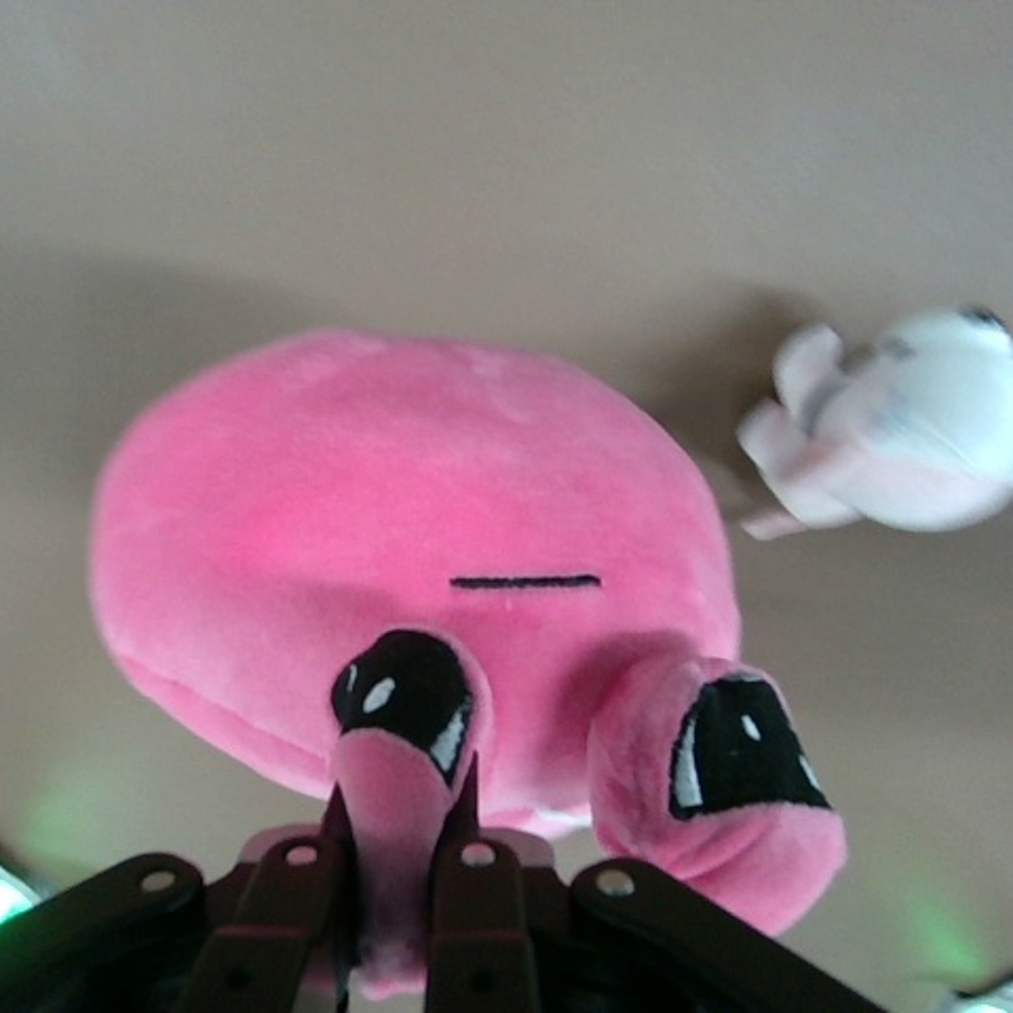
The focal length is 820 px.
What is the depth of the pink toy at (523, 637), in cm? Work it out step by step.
Physical size: about 12.9 cm
Edges: (232, 753), (726, 557)
Size in pixels = sqrt((726 - 232)^2 + (753 - 557)^2) = 531 px
Distance from the camera = focal length * physical size / size in pixels = 820 * 12.9 / 531 = 19.9 cm
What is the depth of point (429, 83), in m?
0.457
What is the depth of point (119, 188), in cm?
47.3
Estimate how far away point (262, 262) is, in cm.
49.2
